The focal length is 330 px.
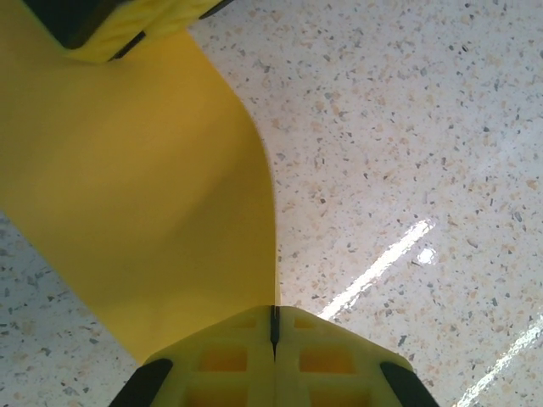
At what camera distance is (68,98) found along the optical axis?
0.12 metres

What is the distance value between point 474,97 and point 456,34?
0.097 ft

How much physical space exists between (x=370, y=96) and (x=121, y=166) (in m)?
0.11

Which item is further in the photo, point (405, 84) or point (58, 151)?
point (405, 84)

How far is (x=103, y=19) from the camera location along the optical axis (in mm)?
78

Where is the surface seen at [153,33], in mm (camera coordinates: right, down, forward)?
(-41, -59, 115)

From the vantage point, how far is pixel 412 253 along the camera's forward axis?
14.6cm

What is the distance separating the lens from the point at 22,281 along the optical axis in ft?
0.40

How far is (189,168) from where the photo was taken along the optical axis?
5.25 inches

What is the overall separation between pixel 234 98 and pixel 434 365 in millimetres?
147

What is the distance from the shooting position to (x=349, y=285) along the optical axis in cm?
14.2

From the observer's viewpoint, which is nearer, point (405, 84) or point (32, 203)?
point (32, 203)

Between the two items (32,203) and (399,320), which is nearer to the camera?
(32,203)

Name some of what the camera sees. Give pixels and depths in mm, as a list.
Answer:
- speckled counter (407, 127): 145 mm

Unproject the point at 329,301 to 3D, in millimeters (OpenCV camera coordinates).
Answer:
(25, 42, 141)

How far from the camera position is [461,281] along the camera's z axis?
150mm

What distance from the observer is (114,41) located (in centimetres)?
9.8

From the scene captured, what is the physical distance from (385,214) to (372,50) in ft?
0.23
